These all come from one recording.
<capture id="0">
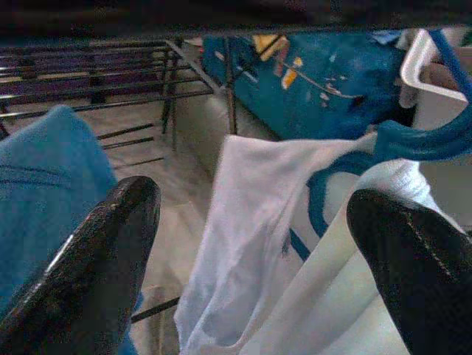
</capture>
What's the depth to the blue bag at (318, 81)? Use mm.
568 millimeters
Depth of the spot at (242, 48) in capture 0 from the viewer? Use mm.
711 millimeters
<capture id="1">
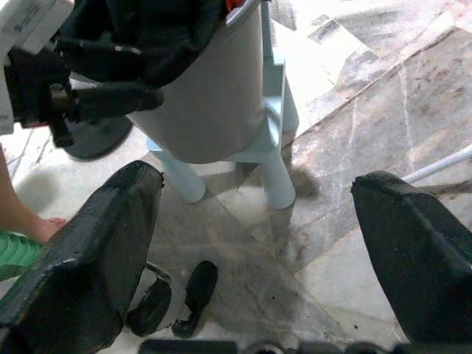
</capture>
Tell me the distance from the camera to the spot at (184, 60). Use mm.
271 millimeters
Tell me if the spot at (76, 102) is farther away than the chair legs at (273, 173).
no
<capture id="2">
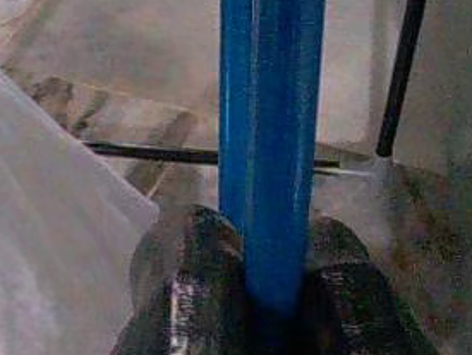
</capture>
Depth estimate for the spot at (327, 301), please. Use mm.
72 millimeters
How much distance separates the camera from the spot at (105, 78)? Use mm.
926 millimeters
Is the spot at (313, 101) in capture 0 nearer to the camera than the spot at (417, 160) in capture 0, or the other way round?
the spot at (417, 160) in capture 0
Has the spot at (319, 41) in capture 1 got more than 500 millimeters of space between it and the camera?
yes
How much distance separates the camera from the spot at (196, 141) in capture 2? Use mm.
883 millimeters
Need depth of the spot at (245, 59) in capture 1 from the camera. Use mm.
390 millimeters
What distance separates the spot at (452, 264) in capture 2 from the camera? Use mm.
808 millimeters
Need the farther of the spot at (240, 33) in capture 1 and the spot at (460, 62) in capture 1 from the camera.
the spot at (460, 62) in capture 1
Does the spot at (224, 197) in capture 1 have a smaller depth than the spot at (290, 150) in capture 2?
no
